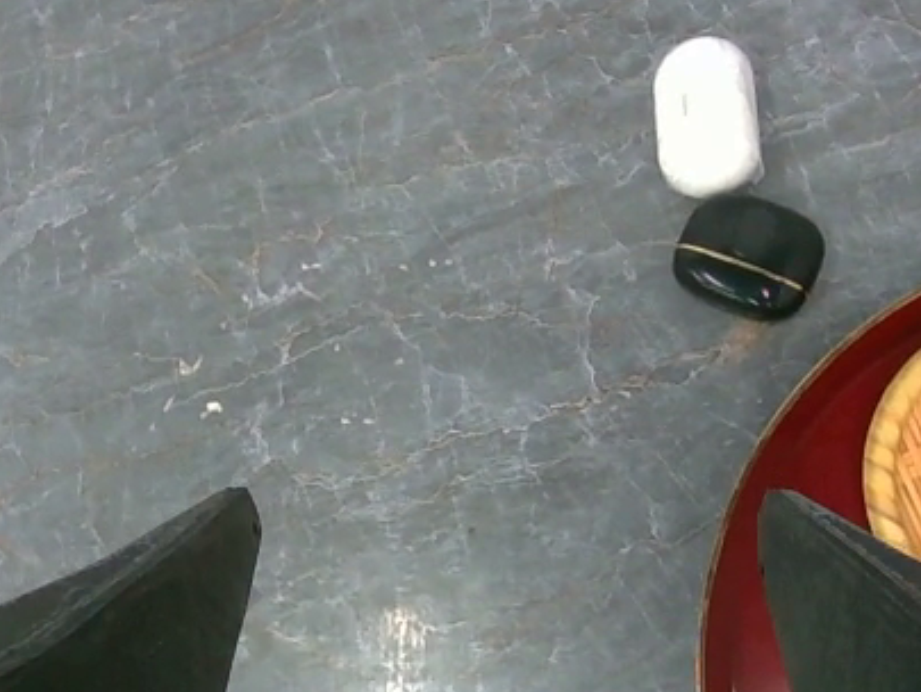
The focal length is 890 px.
Q1. To drag the dark red plate seen at 810,447 toward the centre of the photo, which way should it be pulled, left or right?
A1. left

Q2. Is the gripper's right side, from the camera's view, the side facing the white pill-shaped capsule seen at 710,151?
A2. yes

